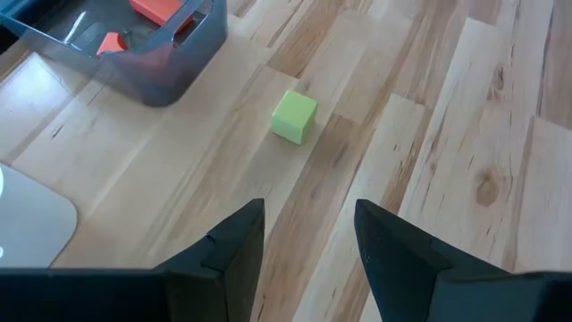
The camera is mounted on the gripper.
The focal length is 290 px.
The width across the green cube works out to 1.2 inches.
